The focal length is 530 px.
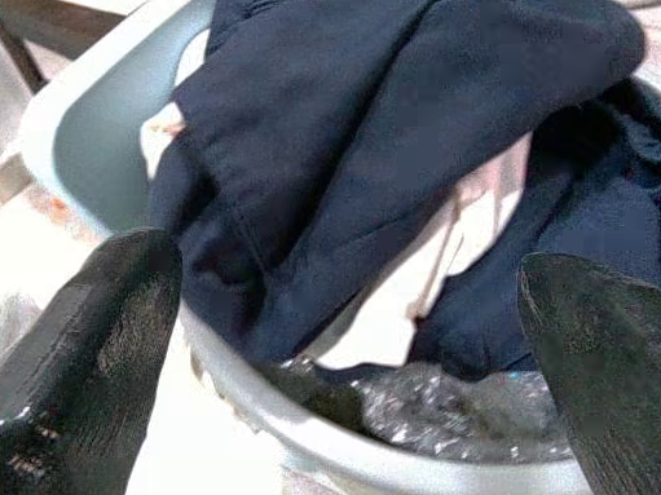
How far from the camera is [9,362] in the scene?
0.198 ft

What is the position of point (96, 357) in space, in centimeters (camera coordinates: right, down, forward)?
(-2.9, 1.4, 6.4)

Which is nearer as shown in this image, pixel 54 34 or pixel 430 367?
pixel 430 367

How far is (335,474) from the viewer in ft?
0.687

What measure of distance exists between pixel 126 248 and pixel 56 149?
0.235 meters

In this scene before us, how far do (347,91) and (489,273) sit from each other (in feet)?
0.305

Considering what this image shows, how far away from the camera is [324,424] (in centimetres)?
21.0

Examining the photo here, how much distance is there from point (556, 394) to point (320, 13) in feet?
0.550

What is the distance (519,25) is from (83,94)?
227 mm

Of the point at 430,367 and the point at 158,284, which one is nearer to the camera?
the point at 158,284

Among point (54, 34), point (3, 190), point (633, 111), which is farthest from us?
point (3, 190)

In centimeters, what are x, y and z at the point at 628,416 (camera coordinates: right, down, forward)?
(4.0, 2.3, 7.1)

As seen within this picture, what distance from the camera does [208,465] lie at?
77.2cm

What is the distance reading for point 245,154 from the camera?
18.0cm

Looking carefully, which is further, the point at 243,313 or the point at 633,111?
the point at 633,111

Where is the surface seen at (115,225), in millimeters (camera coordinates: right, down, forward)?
(-136, -14, 326)

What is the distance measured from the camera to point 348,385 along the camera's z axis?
0.737 feet

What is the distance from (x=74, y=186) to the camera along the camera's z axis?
0.975ft

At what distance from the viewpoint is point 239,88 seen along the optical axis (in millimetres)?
187

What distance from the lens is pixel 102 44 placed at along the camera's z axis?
295 millimetres

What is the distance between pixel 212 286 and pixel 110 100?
170 mm

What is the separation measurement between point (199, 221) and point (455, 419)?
0.419ft

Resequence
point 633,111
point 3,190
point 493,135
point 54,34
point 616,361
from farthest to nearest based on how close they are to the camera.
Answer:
point 3,190 > point 54,34 > point 633,111 > point 493,135 > point 616,361
